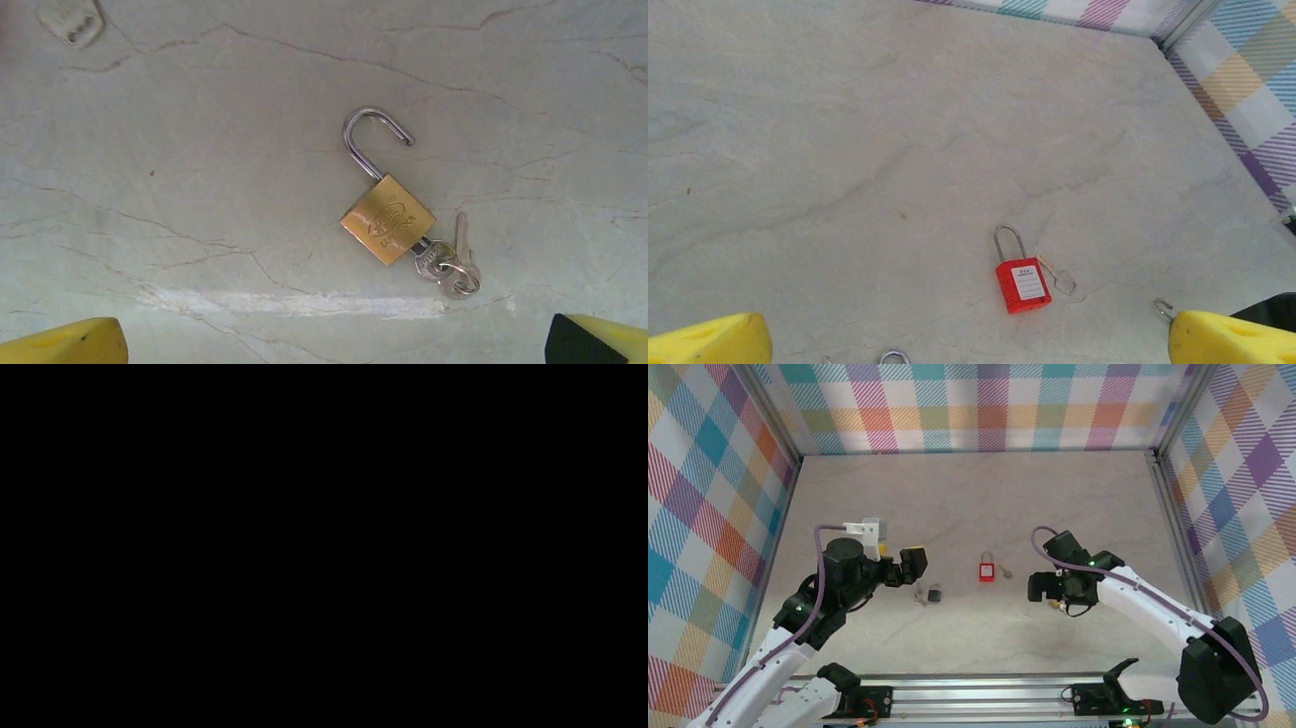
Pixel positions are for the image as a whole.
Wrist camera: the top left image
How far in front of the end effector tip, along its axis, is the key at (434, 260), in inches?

~2.4 inches

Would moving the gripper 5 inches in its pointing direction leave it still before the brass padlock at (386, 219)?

no

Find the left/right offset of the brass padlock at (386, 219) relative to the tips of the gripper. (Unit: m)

right: 0.018 metres

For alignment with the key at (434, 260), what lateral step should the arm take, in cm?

right: 3.7 centimetres

